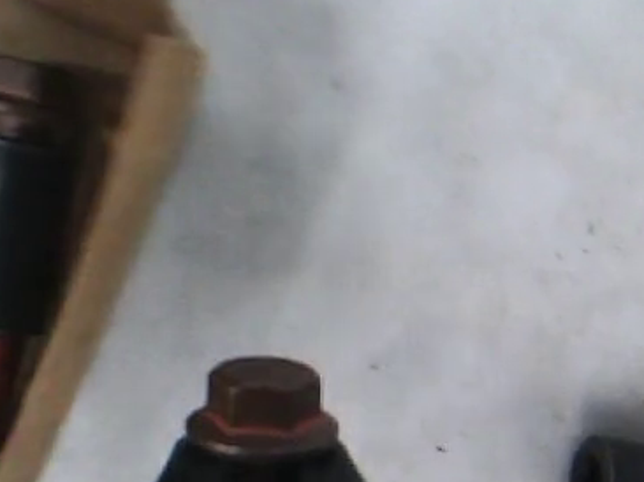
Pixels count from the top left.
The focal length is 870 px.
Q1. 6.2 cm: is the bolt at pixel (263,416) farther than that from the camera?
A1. Yes

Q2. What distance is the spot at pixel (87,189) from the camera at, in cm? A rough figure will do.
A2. Its depth is about 16 cm.

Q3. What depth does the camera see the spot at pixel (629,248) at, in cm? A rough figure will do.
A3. 16 cm.

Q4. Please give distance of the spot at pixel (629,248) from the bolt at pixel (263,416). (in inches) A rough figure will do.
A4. Roughly 3 in.

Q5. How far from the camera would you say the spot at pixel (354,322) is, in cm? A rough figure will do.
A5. Approximately 16 cm.

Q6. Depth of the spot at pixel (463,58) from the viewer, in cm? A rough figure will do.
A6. 16 cm, roughly.

